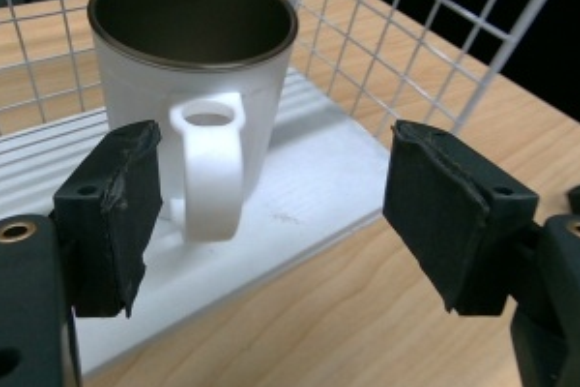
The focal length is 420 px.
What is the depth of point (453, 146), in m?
0.093
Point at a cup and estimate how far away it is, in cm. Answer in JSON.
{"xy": [192, 24], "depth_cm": 21.8}
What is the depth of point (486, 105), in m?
0.358
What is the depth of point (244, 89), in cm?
16.1
